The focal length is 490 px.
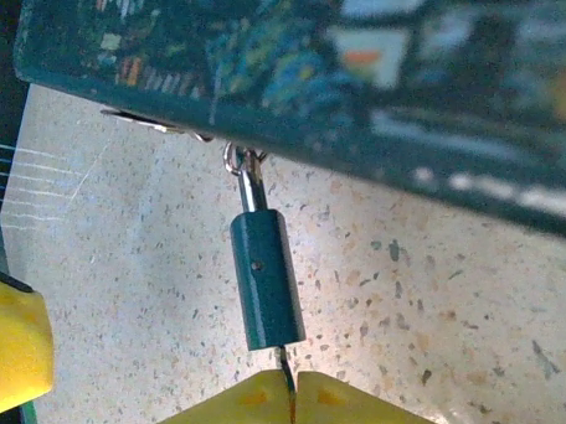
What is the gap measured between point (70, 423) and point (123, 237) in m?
0.123

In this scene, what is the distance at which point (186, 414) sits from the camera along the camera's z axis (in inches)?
2.91

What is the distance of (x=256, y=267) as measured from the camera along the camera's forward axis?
3.50 inches

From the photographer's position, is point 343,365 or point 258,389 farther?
point 343,365

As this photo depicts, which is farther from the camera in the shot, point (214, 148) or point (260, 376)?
point (214, 148)

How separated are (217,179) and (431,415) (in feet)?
0.383

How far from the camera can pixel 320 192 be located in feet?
0.461

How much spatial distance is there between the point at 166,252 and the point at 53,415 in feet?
0.584

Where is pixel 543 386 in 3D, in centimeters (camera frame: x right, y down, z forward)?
(4.7, 3.2, 8.7)

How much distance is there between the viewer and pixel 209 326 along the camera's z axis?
0.585ft

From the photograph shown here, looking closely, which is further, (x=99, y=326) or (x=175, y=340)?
(x=99, y=326)

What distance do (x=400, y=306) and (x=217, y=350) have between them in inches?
3.21

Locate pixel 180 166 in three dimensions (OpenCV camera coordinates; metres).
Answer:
(-0.045, -0.020, 0.215)

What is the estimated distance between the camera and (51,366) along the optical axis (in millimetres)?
129

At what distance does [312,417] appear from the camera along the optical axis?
0.072 meters

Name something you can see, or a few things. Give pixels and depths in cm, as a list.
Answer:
- padlock (267, 282): 8.8 cm
- key (283, 371): 9.0 cm

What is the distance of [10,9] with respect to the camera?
0.557 metres

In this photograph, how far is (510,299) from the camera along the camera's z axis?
3.68 inches
